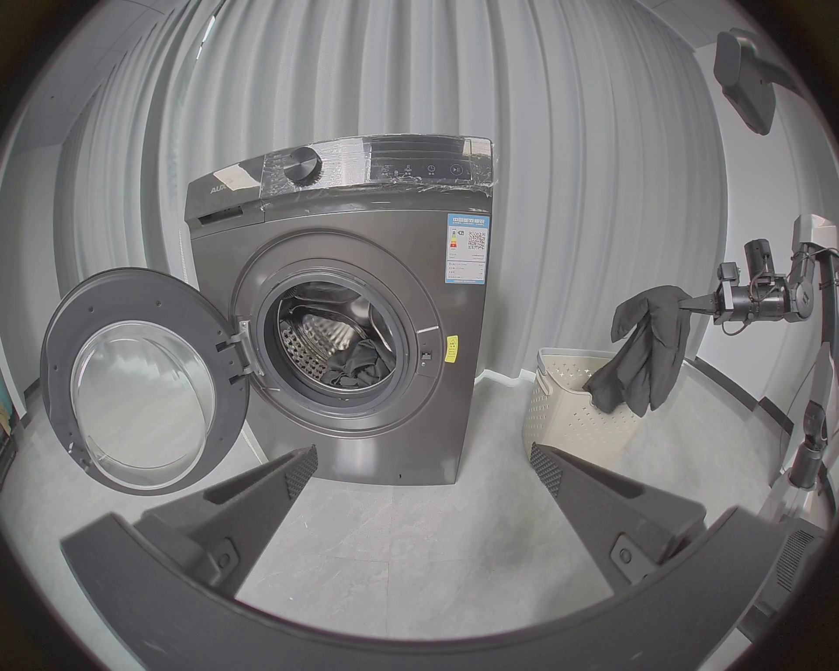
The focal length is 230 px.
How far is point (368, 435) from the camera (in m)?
0.52
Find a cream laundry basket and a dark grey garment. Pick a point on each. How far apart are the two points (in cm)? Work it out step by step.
Cream laundry basket: at (560, 418), depth ≈ 53.7 cm
Dark grey garment: at (362, 364), depth ≈ 56.7 cm
Offset in the image plane ≈ 55.3 cm
Depth offset = 56.7 − 53.7 = 3.0 cm
Total distance = √(offset in the image plane² + depth offset²) = √(55.3² + 3.0²) = 55.4 cm
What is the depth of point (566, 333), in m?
1.06
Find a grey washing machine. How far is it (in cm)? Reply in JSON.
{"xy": [330, 325], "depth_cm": 72.9}
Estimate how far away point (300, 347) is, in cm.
59.1
